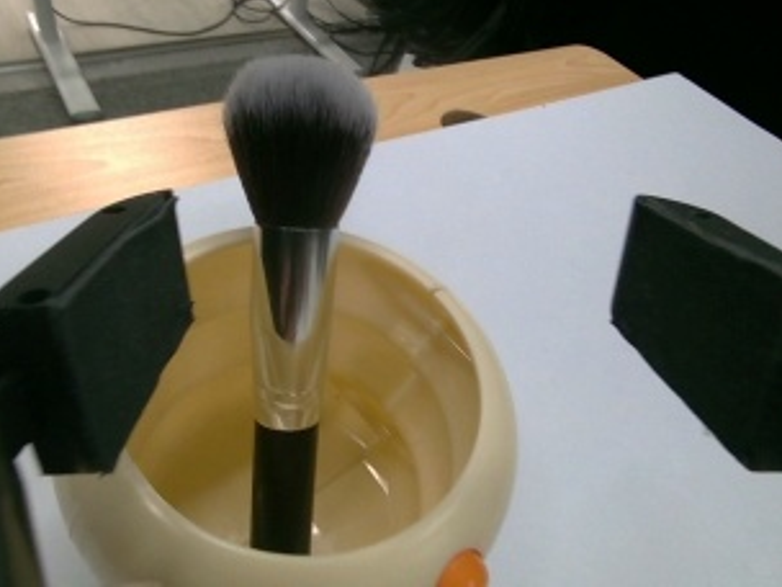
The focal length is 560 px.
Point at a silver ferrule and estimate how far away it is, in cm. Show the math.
Position in the image: (291, 251)
Edges: (283, 429), (296, 231)
Size in pixels = √((296 - 283)² + (429 - 231)²) = 198 px
Physical size ≈ 4.6 cm
Depth = focal length × physical size / size in pixels = 560 × 4.6 / 198 = 13.0 cm
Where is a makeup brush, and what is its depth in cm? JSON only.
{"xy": [299, 114], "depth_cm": 10.5}
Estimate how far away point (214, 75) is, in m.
1.558
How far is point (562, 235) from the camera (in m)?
0.330
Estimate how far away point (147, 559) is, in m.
0.096
